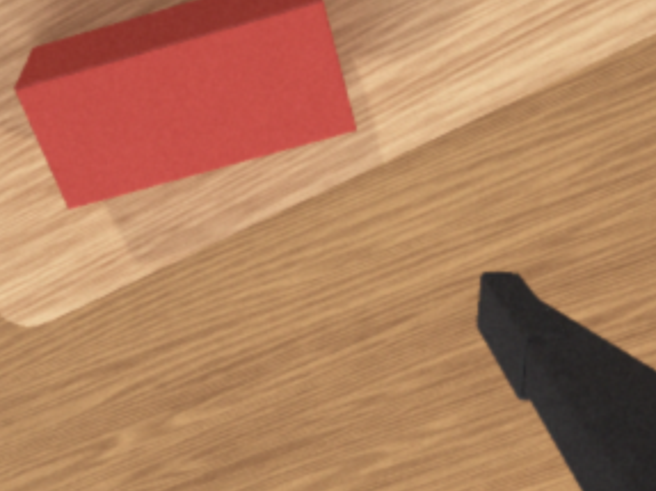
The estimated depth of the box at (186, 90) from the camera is 11.3 inches.
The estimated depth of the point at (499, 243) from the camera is 48.5 inches.
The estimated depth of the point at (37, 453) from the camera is 53.1 inches.
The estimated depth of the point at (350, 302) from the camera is 49.6 inches.
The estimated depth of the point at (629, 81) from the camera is 44.1 inches.
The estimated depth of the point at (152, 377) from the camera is 50.9 inches.
